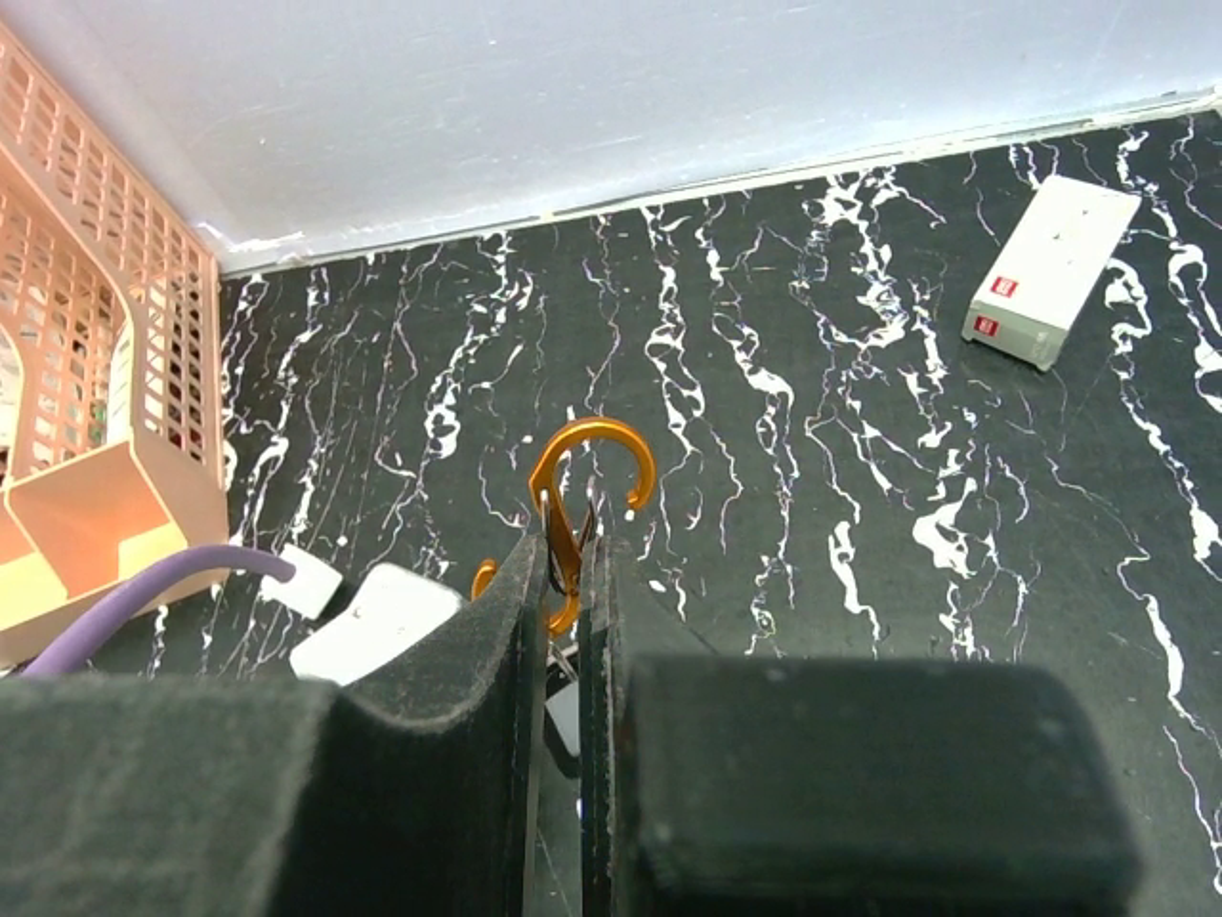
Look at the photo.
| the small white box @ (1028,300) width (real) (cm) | 5 |
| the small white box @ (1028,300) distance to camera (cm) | 42 |
